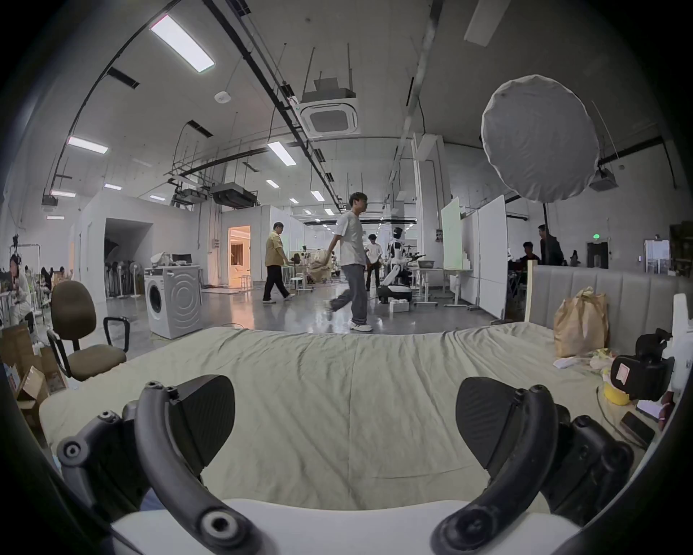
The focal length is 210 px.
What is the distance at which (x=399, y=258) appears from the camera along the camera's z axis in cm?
396.9

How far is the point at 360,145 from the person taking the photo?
5.75m

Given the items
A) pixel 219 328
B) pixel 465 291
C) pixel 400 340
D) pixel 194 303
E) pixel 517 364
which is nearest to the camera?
pixel 517 364

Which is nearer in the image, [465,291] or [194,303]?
[194,303]

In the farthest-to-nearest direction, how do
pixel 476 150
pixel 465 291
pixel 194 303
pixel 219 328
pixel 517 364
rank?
pixel 476 150
pixel 465 291
pixel 194 303
pixel 219 328
pixel 517 364

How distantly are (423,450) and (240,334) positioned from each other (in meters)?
0.98

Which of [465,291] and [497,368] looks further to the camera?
[465,291]

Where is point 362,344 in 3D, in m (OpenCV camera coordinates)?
(0.068, 0.292, 0.878)

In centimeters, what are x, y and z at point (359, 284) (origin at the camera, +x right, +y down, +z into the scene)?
(16.2, 7.8, 263.4)

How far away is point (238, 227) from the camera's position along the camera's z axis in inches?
262.84

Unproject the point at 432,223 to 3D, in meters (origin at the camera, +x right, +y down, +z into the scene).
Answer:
(2.486, -1.592, 5.496)

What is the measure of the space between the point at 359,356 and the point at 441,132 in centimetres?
695.7

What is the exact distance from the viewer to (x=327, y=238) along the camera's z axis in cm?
739.3

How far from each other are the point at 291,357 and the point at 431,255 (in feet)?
17.96

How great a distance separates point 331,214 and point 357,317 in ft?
19.42

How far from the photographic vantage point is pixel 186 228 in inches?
222.09

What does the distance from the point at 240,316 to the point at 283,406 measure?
3390 mm

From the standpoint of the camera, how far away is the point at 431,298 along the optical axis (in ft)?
14.35

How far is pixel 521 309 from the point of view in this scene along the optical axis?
288.8 centimetres

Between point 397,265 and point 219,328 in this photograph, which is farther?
point 397,265

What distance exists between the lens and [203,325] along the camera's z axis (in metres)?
2.24

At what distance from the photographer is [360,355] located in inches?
30.22

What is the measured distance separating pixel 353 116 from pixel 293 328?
11.289ft
